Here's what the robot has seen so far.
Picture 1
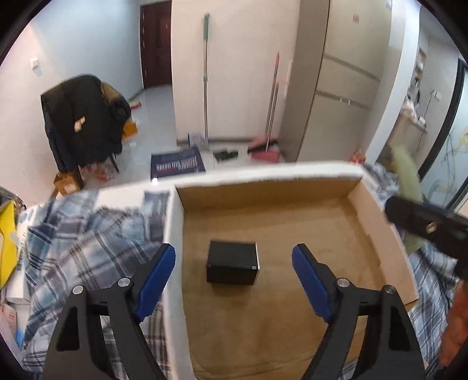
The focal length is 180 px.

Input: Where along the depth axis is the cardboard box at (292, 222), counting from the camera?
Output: 19.6 cm
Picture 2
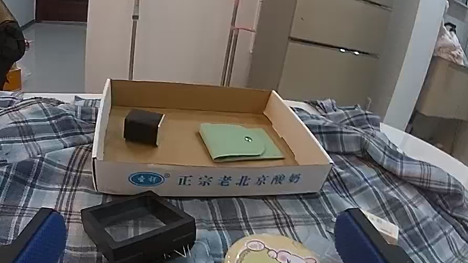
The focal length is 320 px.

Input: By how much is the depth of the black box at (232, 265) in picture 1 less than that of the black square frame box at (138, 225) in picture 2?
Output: 13.3 cm
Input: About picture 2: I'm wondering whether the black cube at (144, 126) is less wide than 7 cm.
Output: yes
